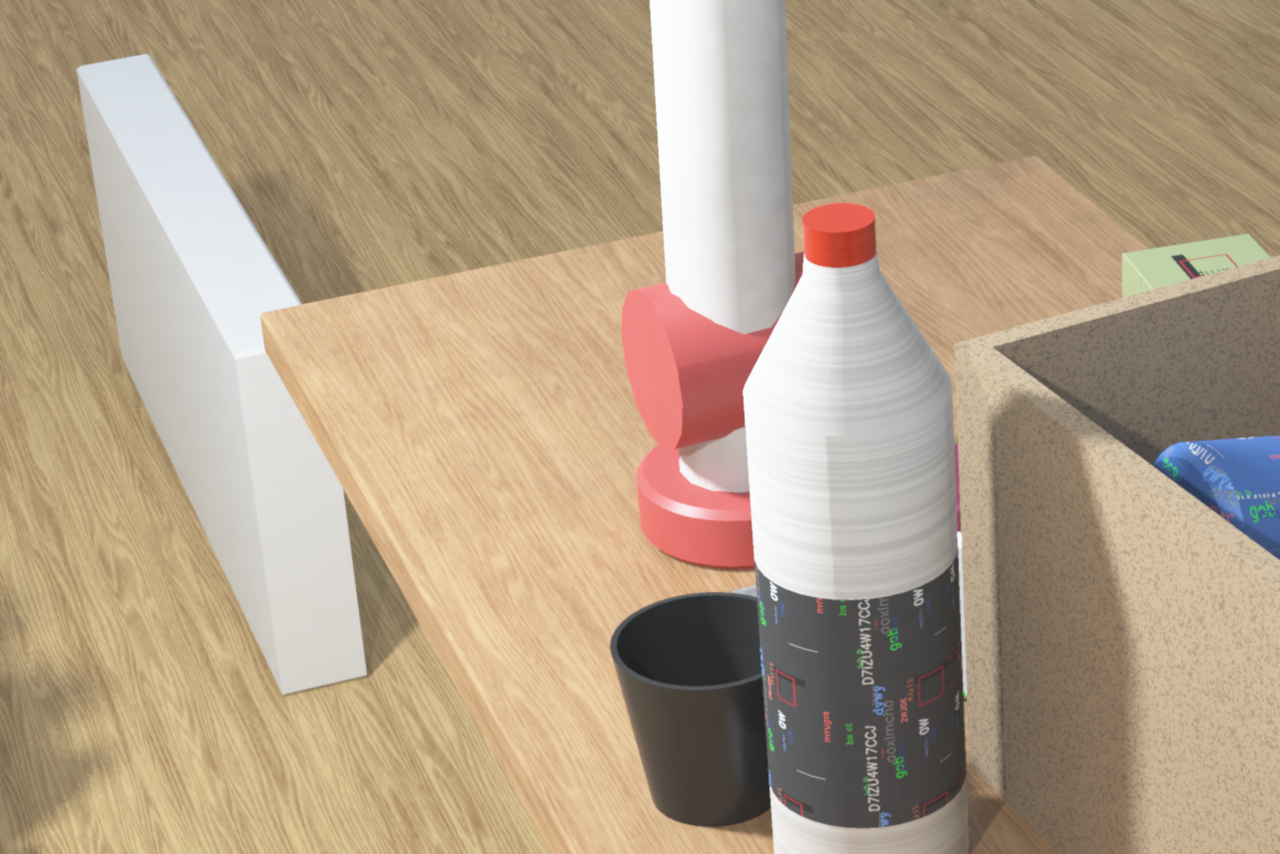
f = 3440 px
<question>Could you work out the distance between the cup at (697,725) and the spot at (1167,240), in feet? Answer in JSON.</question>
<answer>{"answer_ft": 6.9}</answer>
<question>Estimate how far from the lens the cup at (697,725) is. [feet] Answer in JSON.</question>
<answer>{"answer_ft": 5.1}</answer>
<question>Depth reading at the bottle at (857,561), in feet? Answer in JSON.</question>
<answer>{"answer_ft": 4.7}</answer>
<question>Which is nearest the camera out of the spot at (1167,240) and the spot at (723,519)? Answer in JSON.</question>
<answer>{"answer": "spot at (723,519)"}</answer>
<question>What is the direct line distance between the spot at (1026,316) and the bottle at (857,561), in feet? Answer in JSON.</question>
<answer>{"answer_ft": 2.1}</answer>
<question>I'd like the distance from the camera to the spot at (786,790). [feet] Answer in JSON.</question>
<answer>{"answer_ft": 5.0}</answer>
